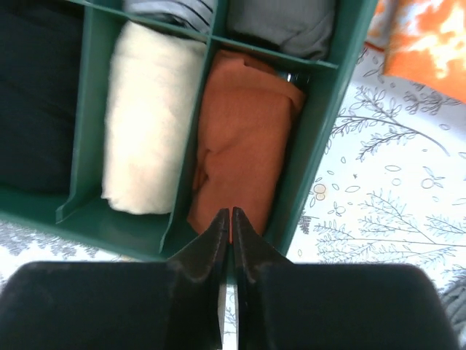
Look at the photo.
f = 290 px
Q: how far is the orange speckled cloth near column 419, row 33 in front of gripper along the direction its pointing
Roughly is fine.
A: approx. 6 centimetres
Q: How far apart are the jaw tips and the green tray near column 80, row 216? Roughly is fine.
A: approx. 9 centimetres
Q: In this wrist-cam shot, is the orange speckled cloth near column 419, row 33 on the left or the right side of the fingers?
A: right
